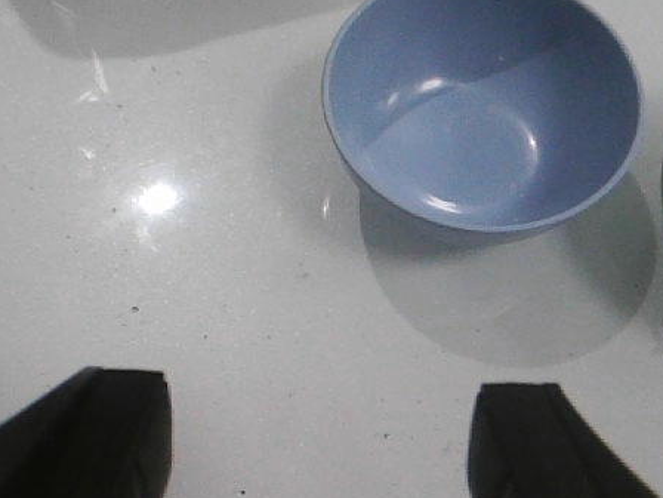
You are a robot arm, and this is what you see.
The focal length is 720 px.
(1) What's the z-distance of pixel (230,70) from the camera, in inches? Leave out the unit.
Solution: 15.0
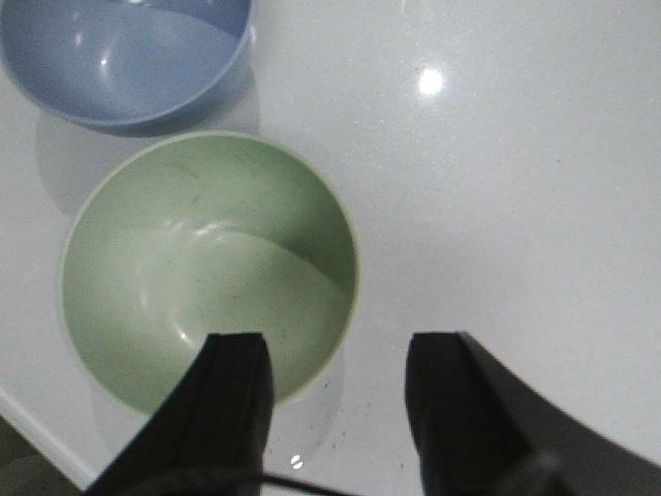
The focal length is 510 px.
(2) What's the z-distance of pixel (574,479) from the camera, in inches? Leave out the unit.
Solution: 2.6
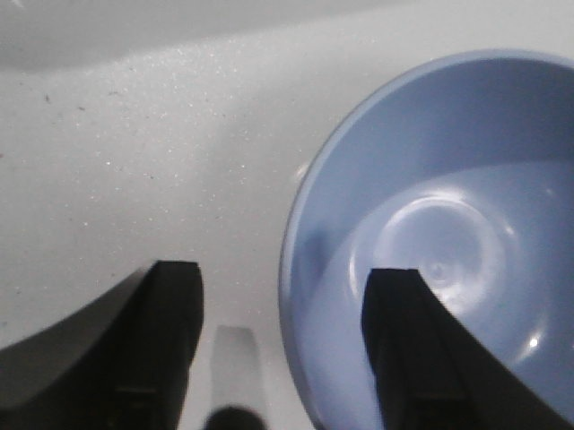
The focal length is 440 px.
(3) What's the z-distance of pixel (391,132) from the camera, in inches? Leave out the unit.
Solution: 5.7
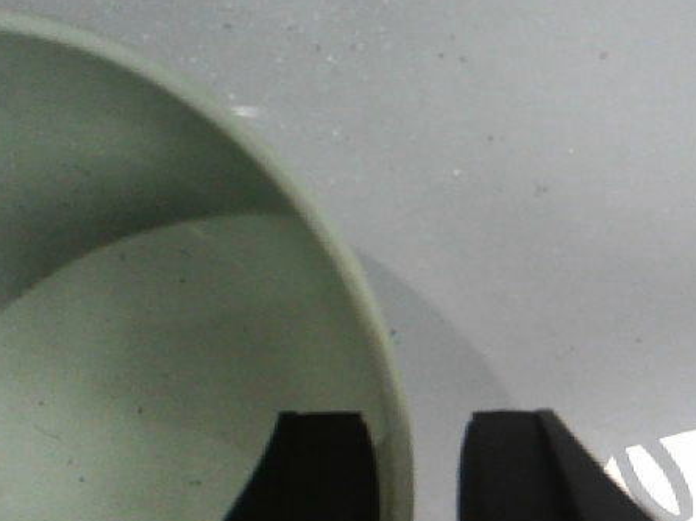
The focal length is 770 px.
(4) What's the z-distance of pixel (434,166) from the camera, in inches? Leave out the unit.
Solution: 6.4
